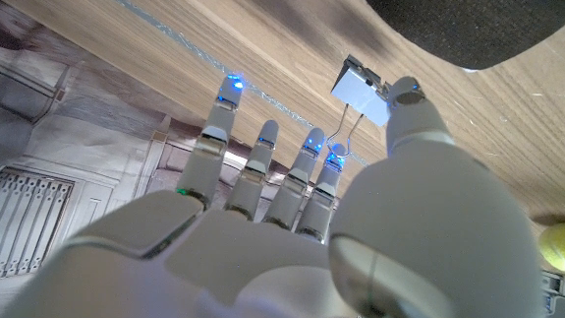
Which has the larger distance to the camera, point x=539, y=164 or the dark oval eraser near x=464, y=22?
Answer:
Point x=539, y=164 is the more distant one.
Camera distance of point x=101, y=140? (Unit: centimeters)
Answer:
43.7 cm.
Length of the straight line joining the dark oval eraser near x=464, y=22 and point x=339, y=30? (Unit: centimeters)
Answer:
approx 9.8 cm
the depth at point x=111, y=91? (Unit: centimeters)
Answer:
The depth is 47.3 cm.
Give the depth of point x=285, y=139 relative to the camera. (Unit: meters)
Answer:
Approximately 0.453 m.
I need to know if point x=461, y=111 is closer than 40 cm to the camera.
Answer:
Yes
